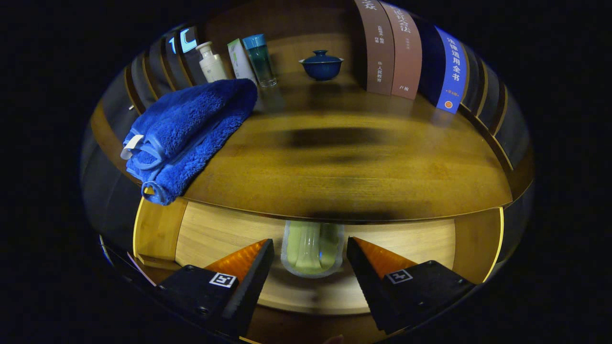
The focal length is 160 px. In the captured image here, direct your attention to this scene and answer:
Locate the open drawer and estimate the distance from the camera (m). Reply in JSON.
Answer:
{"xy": [214, 233], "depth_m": 0.205}

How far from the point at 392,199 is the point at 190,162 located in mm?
164

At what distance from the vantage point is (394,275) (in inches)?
2.28

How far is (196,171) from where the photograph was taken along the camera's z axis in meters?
0.118

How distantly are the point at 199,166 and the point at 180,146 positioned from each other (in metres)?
0.030

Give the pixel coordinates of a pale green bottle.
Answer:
[313,249]

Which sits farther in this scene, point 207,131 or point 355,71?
point 355,71

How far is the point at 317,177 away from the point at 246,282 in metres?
0.091

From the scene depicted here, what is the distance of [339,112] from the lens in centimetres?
14.8

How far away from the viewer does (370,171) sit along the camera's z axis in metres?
0.103

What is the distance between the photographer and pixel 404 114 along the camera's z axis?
0.138 metres

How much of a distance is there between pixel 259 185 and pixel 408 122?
15.7cm

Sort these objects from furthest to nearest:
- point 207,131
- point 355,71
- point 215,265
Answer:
point 355,71 → point 207,131 → point 215,265

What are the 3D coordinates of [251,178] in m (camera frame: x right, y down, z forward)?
(-0.045, 0.000, 0.113)

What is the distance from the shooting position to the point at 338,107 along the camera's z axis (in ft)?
0.508

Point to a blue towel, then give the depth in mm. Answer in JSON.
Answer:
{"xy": [191, 134], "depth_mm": 105}

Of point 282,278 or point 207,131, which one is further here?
point 282,278

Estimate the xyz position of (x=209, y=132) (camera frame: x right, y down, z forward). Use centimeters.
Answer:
(-9.9, -5.3, 12.6)

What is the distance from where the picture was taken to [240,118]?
0.509ft

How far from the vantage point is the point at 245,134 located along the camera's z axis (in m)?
0.148
